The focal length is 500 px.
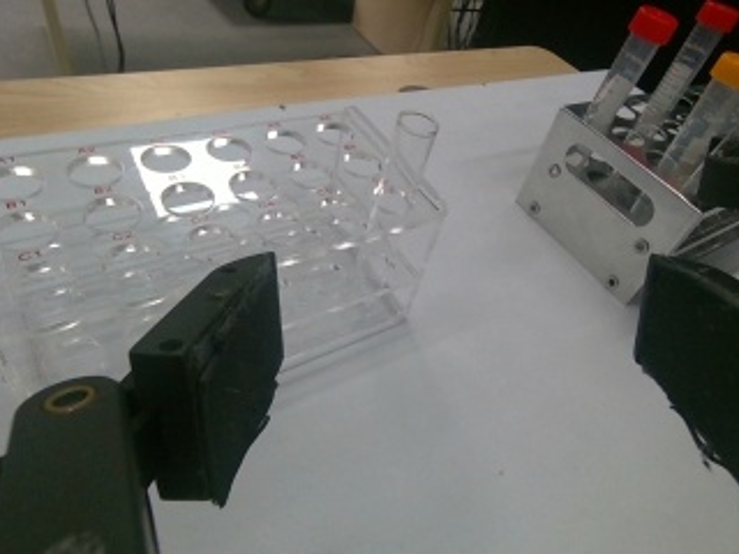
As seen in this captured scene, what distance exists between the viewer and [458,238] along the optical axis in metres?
0.303

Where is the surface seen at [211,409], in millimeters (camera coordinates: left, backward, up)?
(21, -70, -18)

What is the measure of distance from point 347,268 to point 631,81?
192mm

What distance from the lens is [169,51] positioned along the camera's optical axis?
1.795 metres

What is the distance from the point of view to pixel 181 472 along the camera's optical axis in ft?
0.231

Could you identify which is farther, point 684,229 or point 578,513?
point 684,229

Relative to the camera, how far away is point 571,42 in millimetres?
1179

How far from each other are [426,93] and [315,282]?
281 millimetres

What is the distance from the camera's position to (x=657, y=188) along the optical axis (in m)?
0.250

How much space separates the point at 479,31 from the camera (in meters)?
1.435

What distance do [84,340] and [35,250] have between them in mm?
31

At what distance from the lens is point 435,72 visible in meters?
0.503

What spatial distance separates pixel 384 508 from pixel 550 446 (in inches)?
3.19

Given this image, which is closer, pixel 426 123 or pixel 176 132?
pixel 426 123

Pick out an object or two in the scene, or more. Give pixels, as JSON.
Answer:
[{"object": "clear acrylic rack", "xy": [183, 231]}]

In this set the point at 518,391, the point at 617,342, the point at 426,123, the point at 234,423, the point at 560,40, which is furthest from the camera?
the point at 560,40

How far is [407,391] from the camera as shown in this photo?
0.739 feet

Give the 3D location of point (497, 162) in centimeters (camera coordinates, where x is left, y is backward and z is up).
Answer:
(-9.7, -37.1, 8.6)
